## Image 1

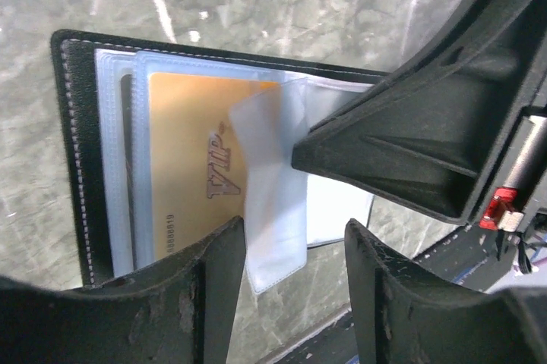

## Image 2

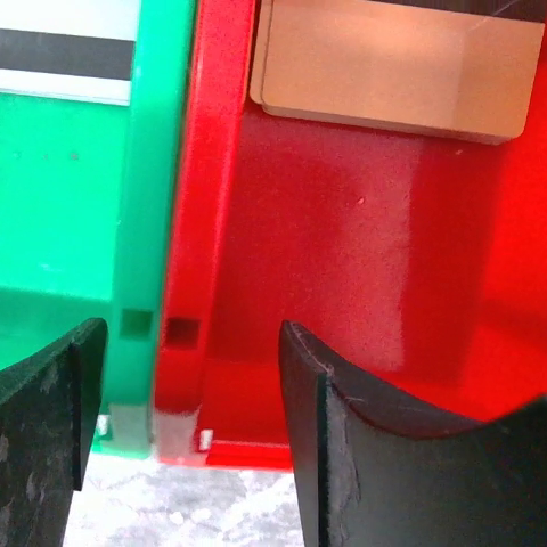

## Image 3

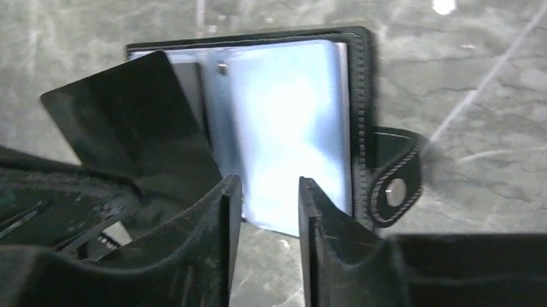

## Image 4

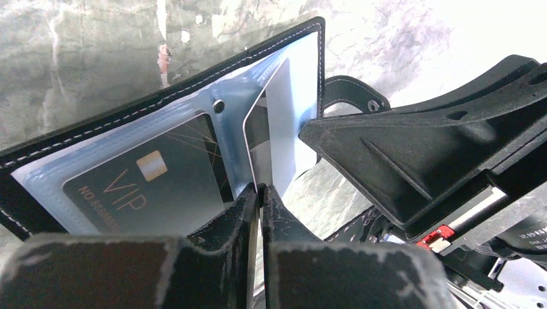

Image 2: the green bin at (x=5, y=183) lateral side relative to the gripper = left
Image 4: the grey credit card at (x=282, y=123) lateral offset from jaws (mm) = right: 11
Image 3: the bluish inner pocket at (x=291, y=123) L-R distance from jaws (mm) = right: 9
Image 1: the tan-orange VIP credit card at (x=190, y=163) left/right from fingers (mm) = left: 45
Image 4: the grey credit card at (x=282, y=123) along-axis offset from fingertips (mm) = 31
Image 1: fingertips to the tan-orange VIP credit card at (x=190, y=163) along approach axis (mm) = 16
